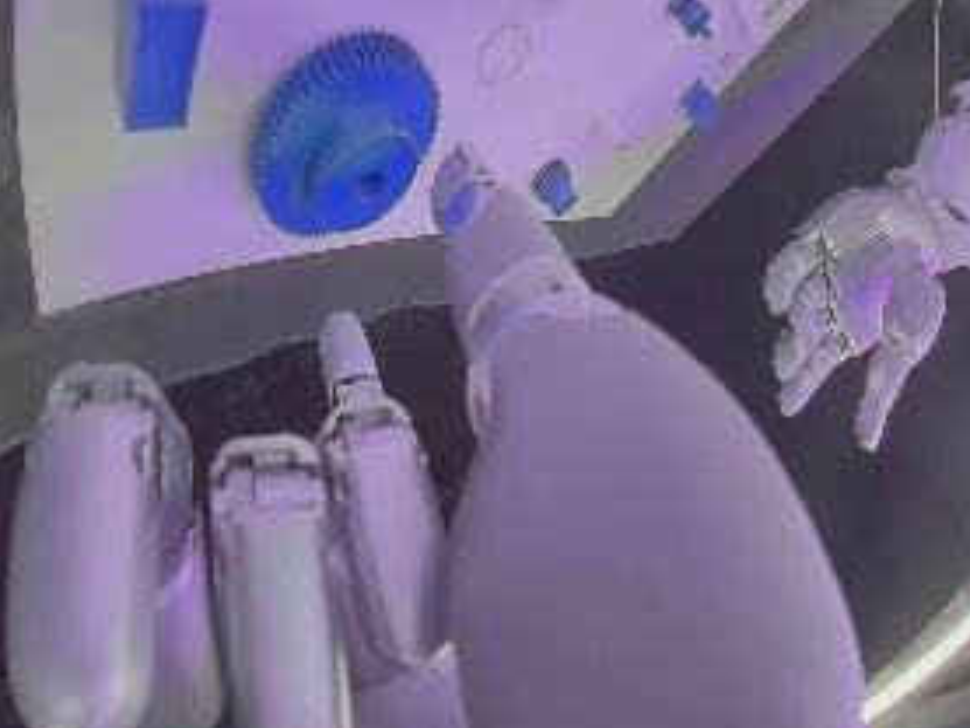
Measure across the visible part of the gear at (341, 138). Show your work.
True span ≈ 5.7 cm
Endpoints: (267, 213), (418, 62)
Apparent span = √((418 - 267)² + (213 - 62)²) = 214 px
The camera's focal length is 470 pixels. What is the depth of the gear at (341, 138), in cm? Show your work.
Distance = focal length × true span / apparent span = 470 × 5.7 / 214 = 12.5 cm
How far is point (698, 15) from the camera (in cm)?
17.9
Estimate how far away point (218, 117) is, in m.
0.105
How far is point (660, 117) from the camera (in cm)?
28.9
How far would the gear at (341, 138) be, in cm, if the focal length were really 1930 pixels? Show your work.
Distance = focal length × true span / apparent span = 1930 × 5.7 / 214 = 51.4 cm
